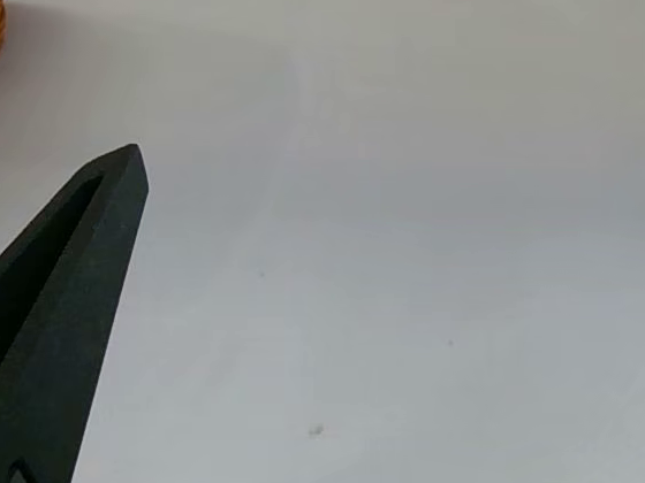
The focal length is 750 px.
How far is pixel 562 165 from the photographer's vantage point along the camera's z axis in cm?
41.4

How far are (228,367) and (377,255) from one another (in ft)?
0.302

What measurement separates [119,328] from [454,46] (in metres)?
0.288

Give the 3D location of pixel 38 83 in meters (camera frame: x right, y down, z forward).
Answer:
(-0.167, -0.094, 0.441)

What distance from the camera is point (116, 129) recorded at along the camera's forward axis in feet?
1.370

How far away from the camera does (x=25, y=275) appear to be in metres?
0.099

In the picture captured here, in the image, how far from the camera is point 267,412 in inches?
12.16

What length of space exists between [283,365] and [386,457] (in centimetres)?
5.9

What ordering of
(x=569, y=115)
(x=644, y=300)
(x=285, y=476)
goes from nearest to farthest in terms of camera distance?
(x=285, y=476) < (x=644, y=300) < (x=569, y=115)

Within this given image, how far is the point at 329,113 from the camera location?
17.14 inches

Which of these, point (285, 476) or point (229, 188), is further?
point (229, 188)

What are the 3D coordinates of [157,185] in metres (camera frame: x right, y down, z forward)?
(-0.085, -0.030, 0.391)

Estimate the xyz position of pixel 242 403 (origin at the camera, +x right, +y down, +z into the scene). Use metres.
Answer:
(-0.032, 0.066, 0.311)

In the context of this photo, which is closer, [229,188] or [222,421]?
[222,421]

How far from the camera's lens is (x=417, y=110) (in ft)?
1.446

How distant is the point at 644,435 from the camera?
307 millimetres

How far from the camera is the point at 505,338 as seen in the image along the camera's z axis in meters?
0.337

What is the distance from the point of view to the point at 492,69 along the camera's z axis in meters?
0.473

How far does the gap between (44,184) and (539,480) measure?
0.275m

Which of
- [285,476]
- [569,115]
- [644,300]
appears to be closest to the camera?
[285,476]

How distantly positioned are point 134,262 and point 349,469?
0.464 ft

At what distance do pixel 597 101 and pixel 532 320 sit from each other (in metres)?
0.183

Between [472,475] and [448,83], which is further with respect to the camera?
[448,83]
